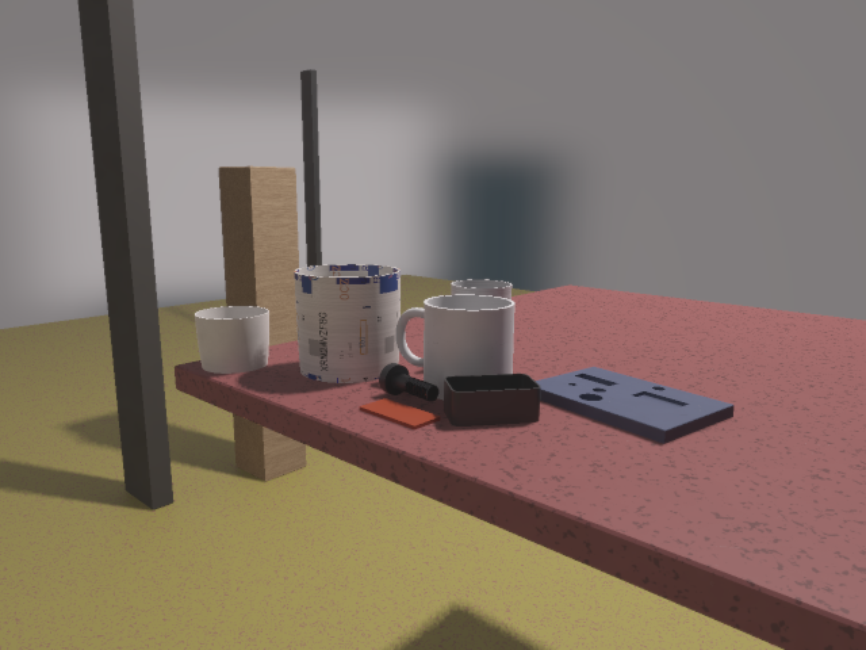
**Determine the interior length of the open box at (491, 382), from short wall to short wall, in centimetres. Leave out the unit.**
7.6

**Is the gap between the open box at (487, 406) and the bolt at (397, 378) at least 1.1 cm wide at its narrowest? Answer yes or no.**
No

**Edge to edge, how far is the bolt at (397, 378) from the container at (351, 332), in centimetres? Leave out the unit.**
4.2

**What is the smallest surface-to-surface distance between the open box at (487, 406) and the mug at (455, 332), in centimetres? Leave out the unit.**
1.2

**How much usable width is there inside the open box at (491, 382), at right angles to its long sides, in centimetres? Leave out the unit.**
4.5

